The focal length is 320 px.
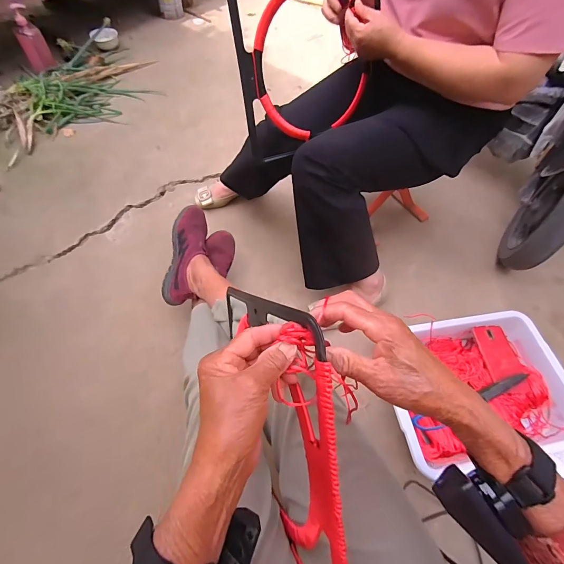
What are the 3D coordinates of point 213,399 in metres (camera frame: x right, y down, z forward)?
(-0.054, 0.091, 0.265)

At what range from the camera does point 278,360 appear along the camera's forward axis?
288mm

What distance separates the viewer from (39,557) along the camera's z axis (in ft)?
2.12

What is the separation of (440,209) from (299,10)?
152.5 cm

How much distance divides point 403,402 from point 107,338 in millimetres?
754

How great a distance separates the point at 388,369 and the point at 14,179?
1358 millimetres

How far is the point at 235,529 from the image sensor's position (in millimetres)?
280

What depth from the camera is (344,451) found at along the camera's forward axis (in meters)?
0.42

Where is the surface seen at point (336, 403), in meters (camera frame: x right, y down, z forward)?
(0.077, 0.168, 0.473)

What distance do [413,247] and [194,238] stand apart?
2.559 ft

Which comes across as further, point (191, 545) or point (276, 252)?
point (276, 252)

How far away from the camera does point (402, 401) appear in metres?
0.28

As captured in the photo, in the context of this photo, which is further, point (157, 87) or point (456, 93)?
point (157, 87)

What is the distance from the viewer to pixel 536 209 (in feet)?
3.01

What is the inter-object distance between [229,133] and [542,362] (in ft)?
3.76

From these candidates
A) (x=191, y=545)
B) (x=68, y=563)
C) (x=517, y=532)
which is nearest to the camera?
(x=191, y=545)

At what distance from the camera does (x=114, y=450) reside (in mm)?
744

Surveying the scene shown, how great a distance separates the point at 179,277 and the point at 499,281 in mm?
976

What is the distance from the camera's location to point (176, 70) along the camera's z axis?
1.51 m

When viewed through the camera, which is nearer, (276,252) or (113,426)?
(113,426)

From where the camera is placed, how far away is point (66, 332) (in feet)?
2.63

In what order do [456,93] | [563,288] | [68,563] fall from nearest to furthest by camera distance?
[456,93], [68,563], [563,288]

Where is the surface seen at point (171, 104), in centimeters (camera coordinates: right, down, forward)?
(-50.8, -81.9, 139.8)
